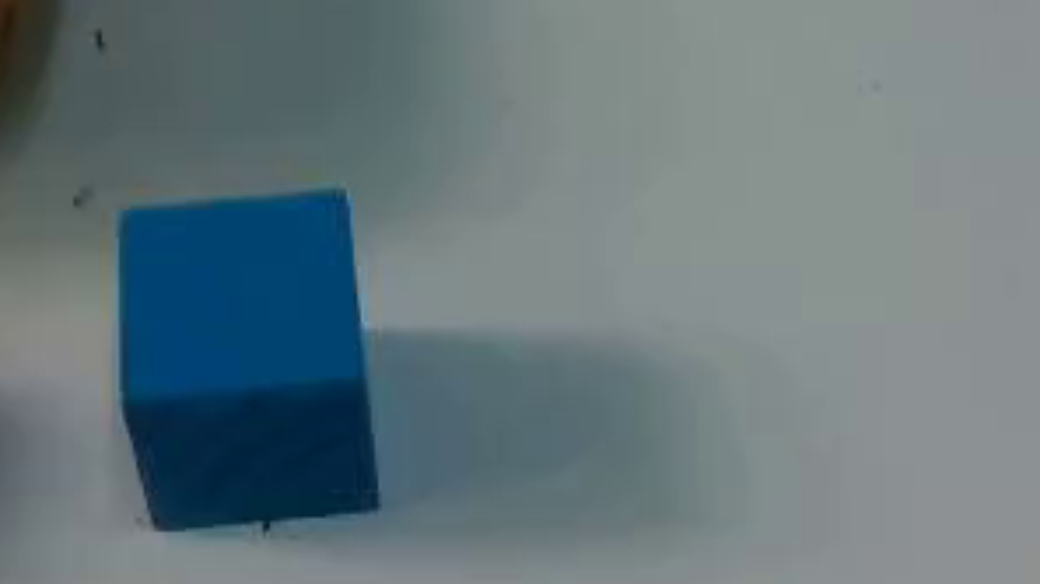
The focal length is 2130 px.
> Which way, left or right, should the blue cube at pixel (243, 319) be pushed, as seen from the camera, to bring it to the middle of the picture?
Right.
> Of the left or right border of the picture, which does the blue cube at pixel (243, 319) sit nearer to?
Left.
